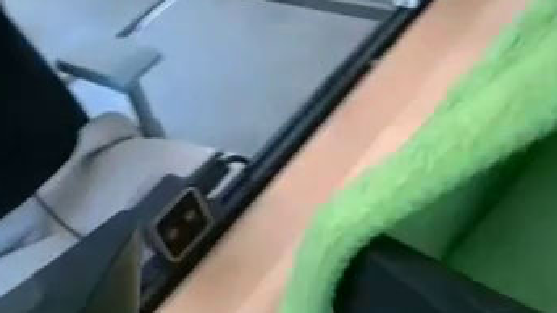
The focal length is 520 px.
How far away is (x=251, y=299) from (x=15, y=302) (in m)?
0.291

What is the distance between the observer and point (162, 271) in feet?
1.196

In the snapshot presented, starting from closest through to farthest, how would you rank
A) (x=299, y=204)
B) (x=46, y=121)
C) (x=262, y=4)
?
1. (x=299, y=204)
2. (x=46, y=121)
3. (x=262, y=4)

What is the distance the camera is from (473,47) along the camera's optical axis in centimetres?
45.7

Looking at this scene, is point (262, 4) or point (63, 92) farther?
point (262, 4)

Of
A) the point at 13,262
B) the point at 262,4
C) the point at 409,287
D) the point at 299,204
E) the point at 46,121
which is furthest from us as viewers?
the point at 262,4

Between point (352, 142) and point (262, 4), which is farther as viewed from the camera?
point (262, 4)

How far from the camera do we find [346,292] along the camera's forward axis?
98mm

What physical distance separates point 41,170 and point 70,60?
20.5cm

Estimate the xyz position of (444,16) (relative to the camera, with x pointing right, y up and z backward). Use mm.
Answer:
(143, 123, -491)

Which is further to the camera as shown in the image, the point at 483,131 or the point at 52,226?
the point at 52,226

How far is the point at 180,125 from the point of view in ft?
5.219

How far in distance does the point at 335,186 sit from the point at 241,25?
1.578 meters

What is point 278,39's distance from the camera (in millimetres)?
1754

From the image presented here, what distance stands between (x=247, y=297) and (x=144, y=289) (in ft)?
0.249

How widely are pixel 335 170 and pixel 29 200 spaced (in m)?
0.530

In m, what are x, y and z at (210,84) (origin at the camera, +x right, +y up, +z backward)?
(-0.222, 0.232, -1.683)

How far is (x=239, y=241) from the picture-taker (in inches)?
14.89

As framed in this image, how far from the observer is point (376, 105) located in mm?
438

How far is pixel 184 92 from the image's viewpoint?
5.557 ft

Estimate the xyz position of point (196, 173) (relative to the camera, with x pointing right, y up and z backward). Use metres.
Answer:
(-0.059, -0.012, -0.365)

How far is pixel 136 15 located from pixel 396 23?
1.827m

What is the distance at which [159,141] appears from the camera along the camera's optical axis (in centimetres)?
80.1
